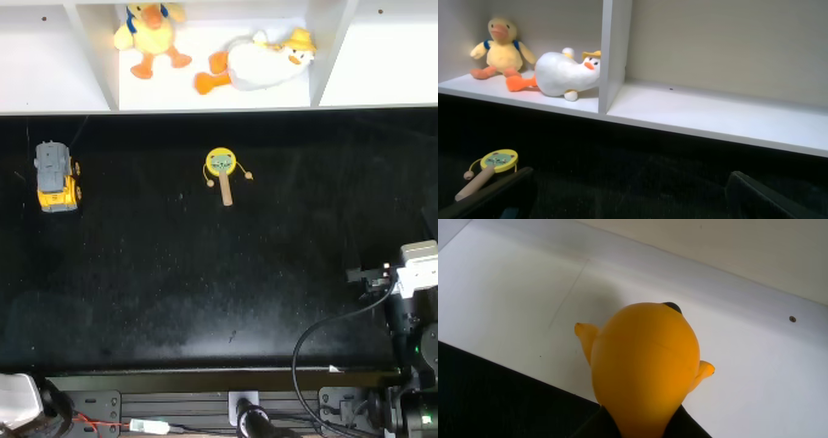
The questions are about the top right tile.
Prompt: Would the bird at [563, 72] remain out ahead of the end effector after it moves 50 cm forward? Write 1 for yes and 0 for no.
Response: 0

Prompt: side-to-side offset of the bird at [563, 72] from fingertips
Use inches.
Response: Left: 4.7 in.

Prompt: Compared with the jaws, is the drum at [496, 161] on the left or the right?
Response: Left.

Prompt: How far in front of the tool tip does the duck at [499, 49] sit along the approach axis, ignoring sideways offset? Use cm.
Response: 33.1 cm.

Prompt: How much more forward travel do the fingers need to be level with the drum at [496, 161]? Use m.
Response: 0.153 m.

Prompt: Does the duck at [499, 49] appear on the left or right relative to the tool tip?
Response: Left.

